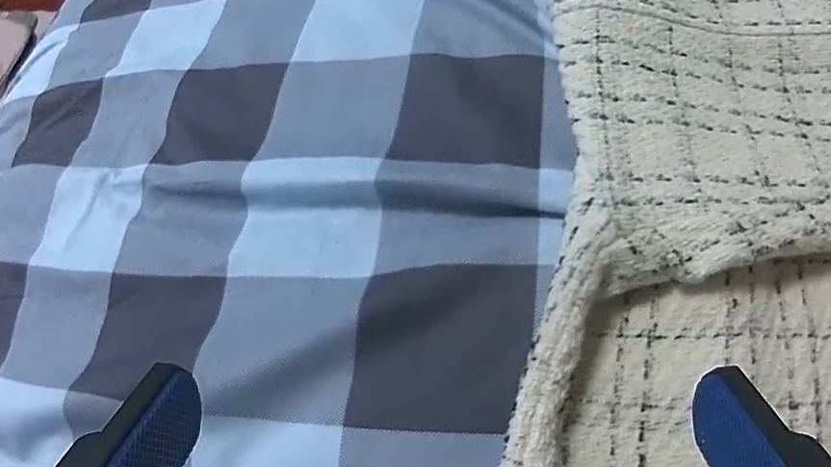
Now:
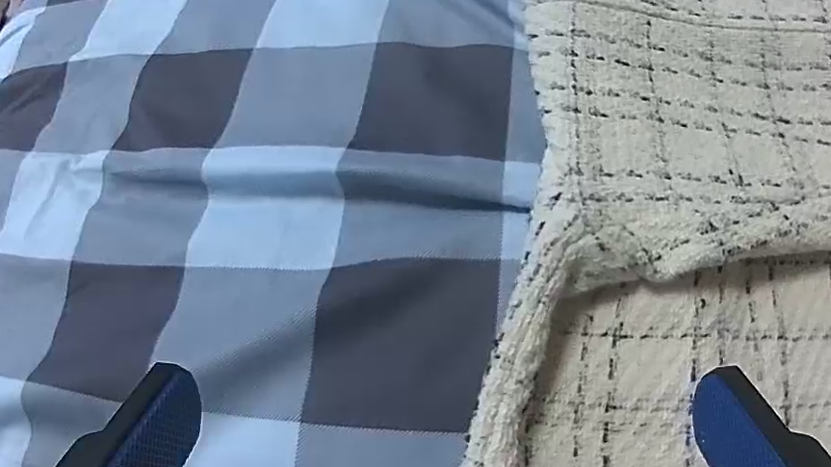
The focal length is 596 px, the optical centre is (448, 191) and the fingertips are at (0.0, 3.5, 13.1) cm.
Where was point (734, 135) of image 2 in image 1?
[758, 137]
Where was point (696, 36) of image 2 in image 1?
[715, 43]
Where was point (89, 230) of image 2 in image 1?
[129, 243]
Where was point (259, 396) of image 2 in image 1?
[301, 401]
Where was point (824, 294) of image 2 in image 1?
out of view
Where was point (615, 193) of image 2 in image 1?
[646, 196]
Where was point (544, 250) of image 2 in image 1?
[578, 254]
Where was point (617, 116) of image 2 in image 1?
[644, 122]
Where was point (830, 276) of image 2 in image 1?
out of view
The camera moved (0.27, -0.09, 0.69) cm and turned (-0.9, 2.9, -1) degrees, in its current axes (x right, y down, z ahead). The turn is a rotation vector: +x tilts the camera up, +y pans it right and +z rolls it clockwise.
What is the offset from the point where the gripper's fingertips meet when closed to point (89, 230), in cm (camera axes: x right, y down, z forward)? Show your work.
Same point in image 1: (129, 243)
Lens distortion: too large to triangulate
Depth by eye ≈ 28.7 cm
Right of the camera ≈ -20.0 cm
Down from the camera ≈ 2.2 cm
From the fingertips = (right, down, depth) − fingertips = (-20.0, 2.2, 28.7) − (0.0, 3.5, 13.1) = (-20.0, -1.3, 15.6) cm
If I closed now, would that point be between the fingertips? no
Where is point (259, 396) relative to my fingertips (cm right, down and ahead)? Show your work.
Same point in image 1: (301, 401)
Lens distortion: too large to triangulate
Depth by eye ≈ 23.7 cm
Right of the camera ≈ -8.1 cm
Down from the camera ≈ 8.8 cm
From the fingertips = (right, down, depth) − fingertips = (-8.1, 8.8, 23.7) − (0.0, 3.5, 13.1) = (-8.1, 5.3, 10.6) cm
If I closed now, would that point be between the fingertips? no
